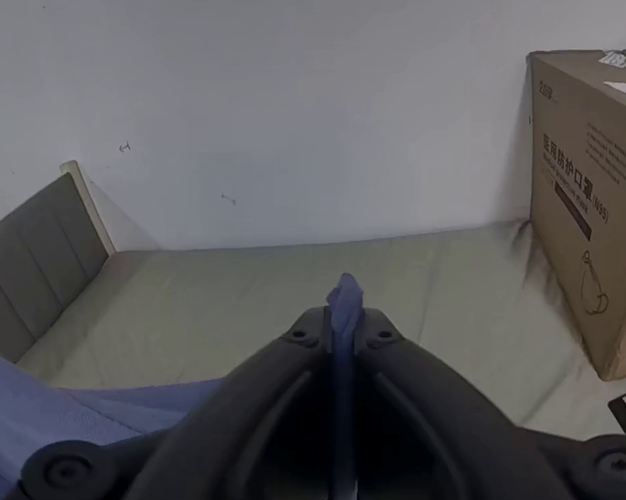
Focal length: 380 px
- point (365,18) depth (centimetres): 82
- lens-to-point (147,162) distance (centimetres): 119
- point (365,18) to point (116,319) dist (centimetres): 109
- depth of point (309,226) (centimetres): 121
- depth of point (478,178) (centimetres): 102
- point (254,146) camera distance (centimetres): 108
- depth at point (18,246) (centimetres): 99
- point (116,319) depth (centimetres): 107
